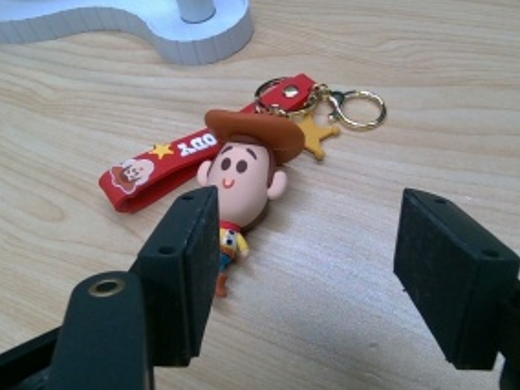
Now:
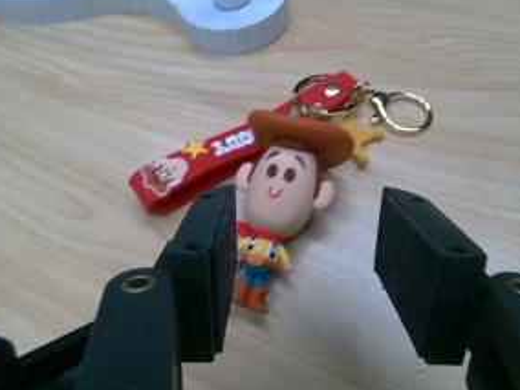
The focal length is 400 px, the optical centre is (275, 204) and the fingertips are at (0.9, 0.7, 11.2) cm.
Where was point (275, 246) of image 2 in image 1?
[232, 233]
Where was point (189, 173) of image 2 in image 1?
[155, 172]
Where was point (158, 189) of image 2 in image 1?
[125, 187]
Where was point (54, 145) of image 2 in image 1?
[30, 154]
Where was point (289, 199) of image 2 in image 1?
[242, 189]
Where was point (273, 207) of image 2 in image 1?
[228, 198]
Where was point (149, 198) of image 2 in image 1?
[117, 196]
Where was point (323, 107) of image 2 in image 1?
[281, 107]
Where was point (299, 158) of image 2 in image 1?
[250, 151]
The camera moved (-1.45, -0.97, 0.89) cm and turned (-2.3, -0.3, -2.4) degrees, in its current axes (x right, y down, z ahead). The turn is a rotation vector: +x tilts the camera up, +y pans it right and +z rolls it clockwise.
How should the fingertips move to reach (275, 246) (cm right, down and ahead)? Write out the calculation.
Same point in image 1: (232, 233)
Lens distortion: small
Corrected for the turn = (232, 233) rotated by (2.3, 0.3, 2.4) degrees = (233, 215)
Disparity in x = 233 - 275 = -42 px
Pixels from centre = 233 - 275 = -42 px
Depth = (focal length · move right - pixels from centre · move ahead) / disparity = (400 · (-1.45) - (-42) · 0.89) / (-42) = (-580 - (-37.38)) / (-42) = -542.62 / (-42) = 12.9 cm
Right of the camera = (x - centre x) · depth / focal length = (275 - 275) · 12.9 / 400 = 0.0 cm
Down from the camera = (y - centre y) · depth / focal length = (246 - 204) · 12.9 / 400 = 1.4 cm
From the fingertips = (right, down, depth) - fingertips = (0.0, 1.4, 12.9) - (0.9, 0.7, 11.2) = (-0.9, 0.7, 1.7) cm
Is that point where the fingertips would close? maybe
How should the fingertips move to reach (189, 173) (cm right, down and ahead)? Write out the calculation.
Same point in image 1: (155, 172)
Lens distortion: small
Corrected for the turn = (155, 172) rotated by (2.3, 0.3, 2.4) degrees = (159, 151)
Disparity in x = 159 - 189 = -30 px
Pixels from centre = 159 - 275 = -116 px
Depth = (focal length · move right - pixels from centre · move ahead) / disparity = (400 · (-1.45) - (-116) · 0.89) / (-30) = (-580 - (-103.24)) / (-30) = -476.76 / (-30) = 15.9 cm
Right of the camera = (x - centre x) · depth / focal length = (189 - 275) · 15.9 / 400 = -3.4 cm
Down from the camera = (y - centre y) · depth / focal length = (173 - 204) · 15.9 / 400 = -1.2 cm
From the fingertips = (right, down, depth) - fingertips = (-3.4, -1.2, 15.9) - (0.9, 0.7, 11.2) = (-4.3, -1.9, 4.7) cm
Is that point where the fingertips would close? no
